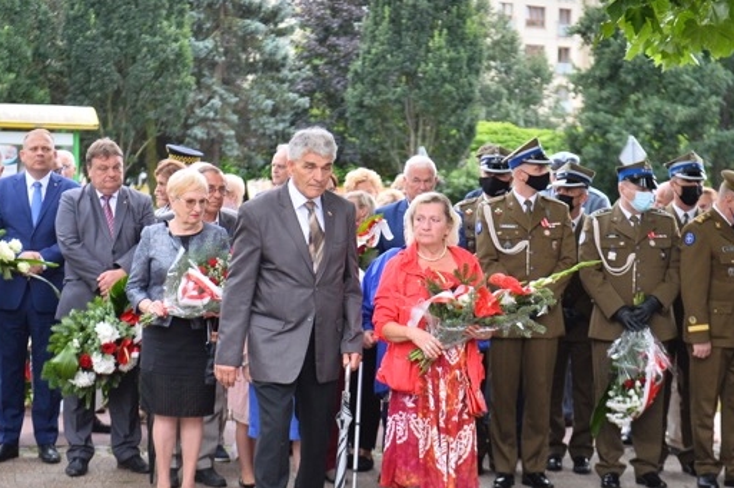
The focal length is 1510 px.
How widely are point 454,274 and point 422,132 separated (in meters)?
39.6

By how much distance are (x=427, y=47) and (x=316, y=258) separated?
3954 cm

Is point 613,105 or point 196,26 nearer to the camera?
point 613,105

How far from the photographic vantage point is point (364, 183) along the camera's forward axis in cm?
1246

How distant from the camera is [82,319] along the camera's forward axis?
33.7ft

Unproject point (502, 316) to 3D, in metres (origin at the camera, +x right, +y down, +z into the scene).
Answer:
(0.78, 0.42, 8.66)

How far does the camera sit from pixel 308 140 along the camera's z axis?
8263 mm

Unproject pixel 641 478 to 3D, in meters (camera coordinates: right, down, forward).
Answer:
(1.95, 1.67, 10.71)

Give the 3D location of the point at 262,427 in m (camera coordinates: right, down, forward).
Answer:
(-0.57, 0.99, 8.25)

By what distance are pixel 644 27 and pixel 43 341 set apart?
5074 mm

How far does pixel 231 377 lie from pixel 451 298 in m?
1.31

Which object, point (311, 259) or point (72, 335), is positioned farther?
point (72, 335)

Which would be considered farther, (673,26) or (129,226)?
(129,226)

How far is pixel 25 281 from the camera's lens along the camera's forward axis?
36.1 ft

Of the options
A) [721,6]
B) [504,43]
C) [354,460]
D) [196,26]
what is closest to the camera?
[721,6]

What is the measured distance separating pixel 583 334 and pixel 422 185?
1.64m

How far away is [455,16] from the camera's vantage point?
4808 cm

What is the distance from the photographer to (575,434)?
11427 mm

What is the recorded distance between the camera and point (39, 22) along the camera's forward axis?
4544 centimetres

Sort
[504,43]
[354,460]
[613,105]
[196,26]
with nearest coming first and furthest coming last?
1. [354,460]
2. [613,105]
3. [196,26]
4. [504,43]

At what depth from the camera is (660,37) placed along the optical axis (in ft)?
29.3

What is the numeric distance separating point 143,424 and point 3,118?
18156mm

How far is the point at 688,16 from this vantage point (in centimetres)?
862
